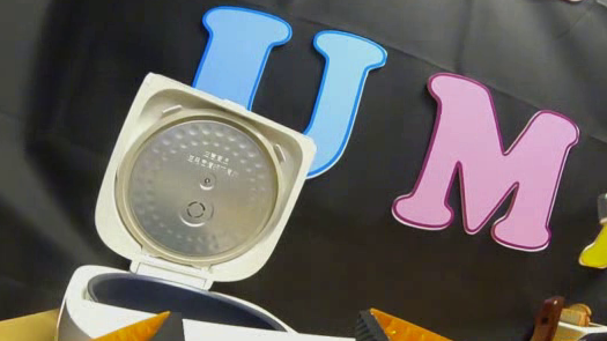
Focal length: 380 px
Give me the depth of point column 429, row 153. Tell me briefly.
=> Roughly 60.4 centimetres from the viewpoint.
Tell me how far it is between point column 350, row 105 and point column 38, row 252. Answer in a sentence.
=> The distance is about 66.7 centimetres.
Can you estimate how far point column 429, row 153 is from point column 241, row 142? Answer in a sentence.
=> I get 33.3 centimetres.
Depth to point column 38, row 252, please. Tell me briefly.
=> Around 56.9 centimetres.
Point column 241, row 142 and point column 350, row 105: which one is nearer to the camera? Answer in a sentence.
=> Point column 241, row 142 is nearer the lens.
What's the z-distance of point column 466, row 90 from the camera? Answer in a sentence.
=> Point column 466, row 90 sits about 60.2 centimetres away.
I need to know which is nearer the camera, point column 211, row 199 or point column 570, row 247. Tell me briefly.
=> Point column 211, row 199, I think.
